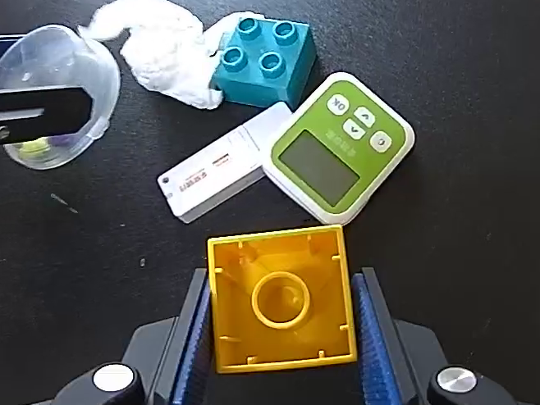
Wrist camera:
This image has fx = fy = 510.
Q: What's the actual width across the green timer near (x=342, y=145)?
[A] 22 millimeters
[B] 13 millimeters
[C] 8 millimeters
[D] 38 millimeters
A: D
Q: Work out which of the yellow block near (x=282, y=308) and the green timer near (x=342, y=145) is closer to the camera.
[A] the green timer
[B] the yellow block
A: B
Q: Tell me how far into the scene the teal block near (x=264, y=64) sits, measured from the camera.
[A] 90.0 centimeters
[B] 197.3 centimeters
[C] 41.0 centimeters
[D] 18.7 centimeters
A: D
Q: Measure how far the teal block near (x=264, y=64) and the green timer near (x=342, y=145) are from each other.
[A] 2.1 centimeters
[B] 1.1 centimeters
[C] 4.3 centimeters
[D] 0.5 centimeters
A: C
